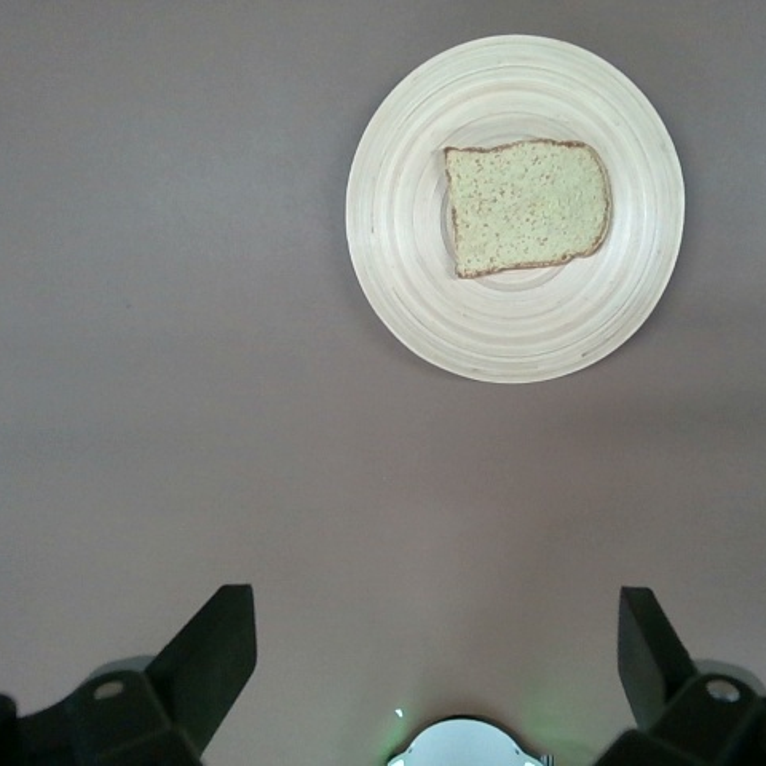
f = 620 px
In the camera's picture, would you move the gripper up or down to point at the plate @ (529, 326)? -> up
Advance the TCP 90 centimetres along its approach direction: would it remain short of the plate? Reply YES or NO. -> NO
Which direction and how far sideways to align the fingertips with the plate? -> 6.0 centimetres to the right
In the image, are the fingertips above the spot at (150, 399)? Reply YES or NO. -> NO
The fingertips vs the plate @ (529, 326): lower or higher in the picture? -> lower
